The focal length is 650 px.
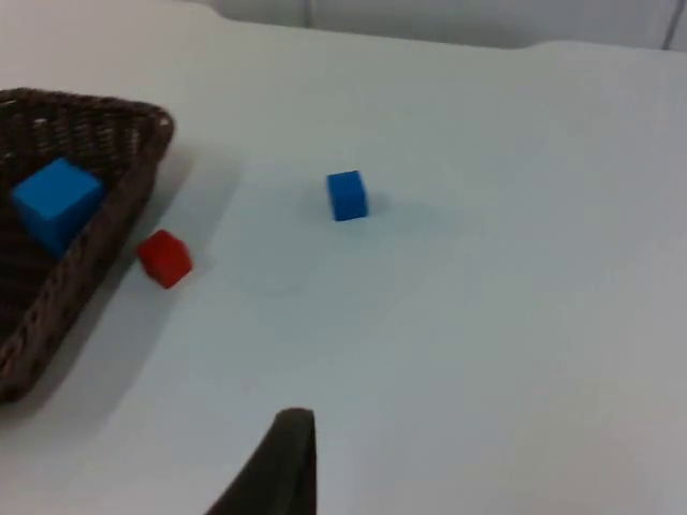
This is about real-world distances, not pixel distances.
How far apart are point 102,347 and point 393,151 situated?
0.305 meters

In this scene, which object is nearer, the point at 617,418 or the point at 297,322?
the point at 617,418

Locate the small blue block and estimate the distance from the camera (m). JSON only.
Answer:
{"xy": [346, 195], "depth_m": 0.532}

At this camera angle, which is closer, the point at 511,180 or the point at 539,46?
the point at 511,180

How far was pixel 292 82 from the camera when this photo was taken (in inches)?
27.18

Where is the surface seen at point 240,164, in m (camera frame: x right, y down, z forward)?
(-0.094, -0.104, 0.607)

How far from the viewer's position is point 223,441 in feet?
1.395

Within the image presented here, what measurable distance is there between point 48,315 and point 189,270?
0.394 ft

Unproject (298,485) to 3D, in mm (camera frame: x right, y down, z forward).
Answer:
(-6, 28, 88)

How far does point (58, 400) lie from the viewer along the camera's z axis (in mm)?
453

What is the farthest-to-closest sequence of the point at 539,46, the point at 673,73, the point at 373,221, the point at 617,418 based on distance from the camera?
1. the point at 539,46
2. the point at 673,73
3. the point at 373,221
4. the point at 617,418

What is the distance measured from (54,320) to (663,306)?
425 millimetres

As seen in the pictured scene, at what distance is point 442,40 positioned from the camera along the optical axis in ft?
2.462

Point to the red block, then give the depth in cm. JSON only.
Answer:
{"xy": [164, 259], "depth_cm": 49.7}

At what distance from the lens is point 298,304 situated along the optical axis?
1.624ft

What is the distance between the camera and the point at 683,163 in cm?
56.9

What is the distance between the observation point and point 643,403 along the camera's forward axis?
0.423 metres

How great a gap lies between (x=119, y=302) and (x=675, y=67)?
1.899 feet

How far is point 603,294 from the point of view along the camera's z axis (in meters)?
0.483
